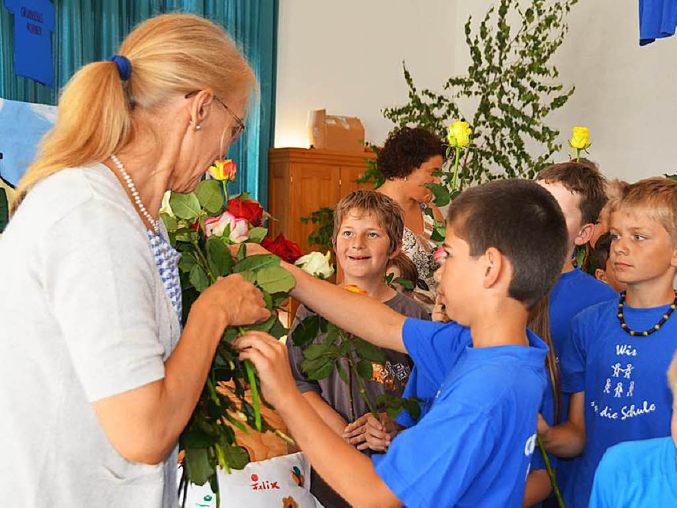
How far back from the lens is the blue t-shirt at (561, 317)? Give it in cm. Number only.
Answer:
229.8
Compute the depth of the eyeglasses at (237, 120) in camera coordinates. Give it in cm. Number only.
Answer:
163.1
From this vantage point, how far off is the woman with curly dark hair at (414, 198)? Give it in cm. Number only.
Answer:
364.6
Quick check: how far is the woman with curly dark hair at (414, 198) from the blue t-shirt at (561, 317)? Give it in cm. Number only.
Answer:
140.4
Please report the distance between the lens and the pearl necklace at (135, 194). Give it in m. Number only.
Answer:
1.532
